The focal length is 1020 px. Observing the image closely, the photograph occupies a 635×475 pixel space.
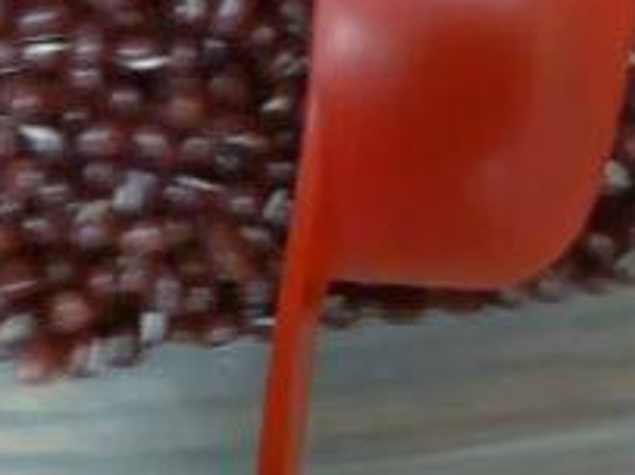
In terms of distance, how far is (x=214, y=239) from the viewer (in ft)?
0.446

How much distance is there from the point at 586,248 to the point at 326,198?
0.054 m

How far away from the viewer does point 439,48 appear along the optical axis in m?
0.088

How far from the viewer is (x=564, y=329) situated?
0.172 m

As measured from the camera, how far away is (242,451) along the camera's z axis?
17.5 cm

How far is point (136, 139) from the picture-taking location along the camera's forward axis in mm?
129

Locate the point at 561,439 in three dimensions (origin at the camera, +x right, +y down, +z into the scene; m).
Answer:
(0.042, 0.035, 0.176)

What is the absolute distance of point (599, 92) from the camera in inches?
3.67

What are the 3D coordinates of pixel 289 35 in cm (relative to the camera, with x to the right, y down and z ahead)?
(-0.4, -2.5, 12.7)

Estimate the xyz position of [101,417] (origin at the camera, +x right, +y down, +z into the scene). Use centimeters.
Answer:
(-3.7, 3.1, 17.4)

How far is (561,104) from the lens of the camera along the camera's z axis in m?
0.091

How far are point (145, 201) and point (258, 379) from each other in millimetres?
50

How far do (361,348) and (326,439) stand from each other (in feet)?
0.056

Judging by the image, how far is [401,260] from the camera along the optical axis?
0.327ft

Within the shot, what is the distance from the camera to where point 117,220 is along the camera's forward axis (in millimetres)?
133

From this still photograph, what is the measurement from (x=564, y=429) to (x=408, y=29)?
0.108 meters
